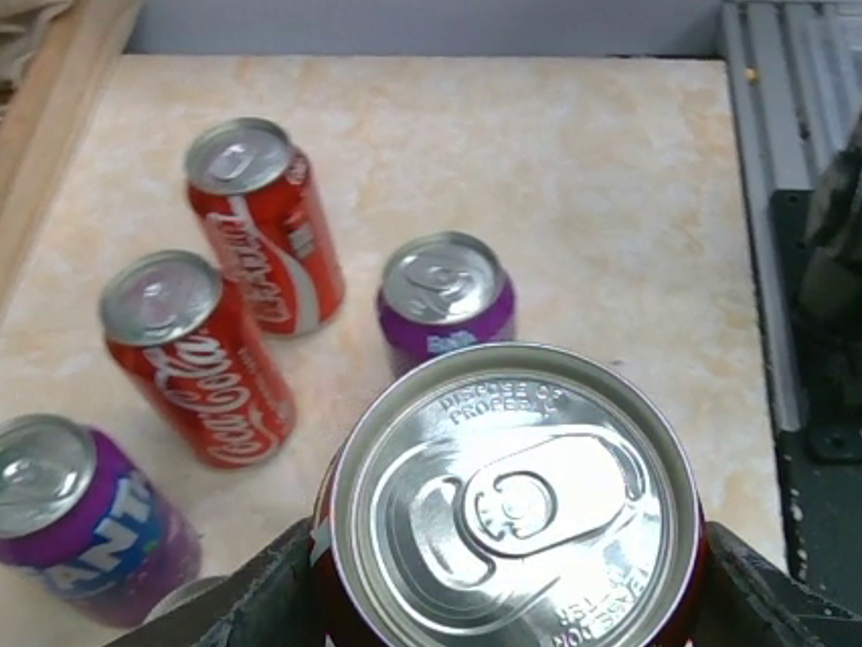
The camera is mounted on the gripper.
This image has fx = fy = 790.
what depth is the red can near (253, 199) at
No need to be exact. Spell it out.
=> thirty-eight centimetres
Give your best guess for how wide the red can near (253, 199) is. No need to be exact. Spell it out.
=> six centimetres
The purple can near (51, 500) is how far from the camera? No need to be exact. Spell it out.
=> thirty centimetres
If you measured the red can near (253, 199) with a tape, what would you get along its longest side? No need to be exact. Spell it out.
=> twelve centimetres
